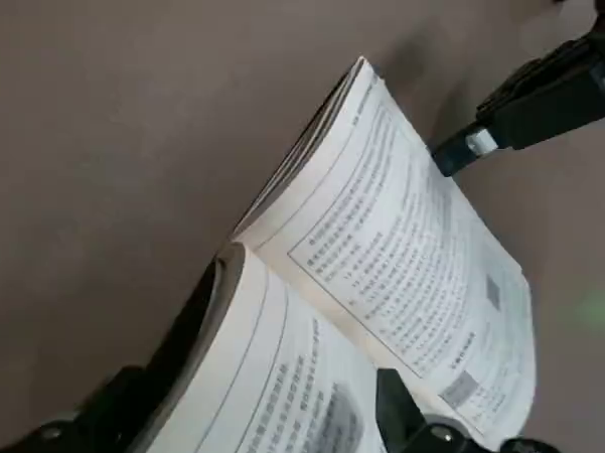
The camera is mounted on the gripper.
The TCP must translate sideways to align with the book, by 4.6 centimetres right.
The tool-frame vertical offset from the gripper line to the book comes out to 3.5 centimetres up.
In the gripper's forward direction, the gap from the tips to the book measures 4.6 centimetres.
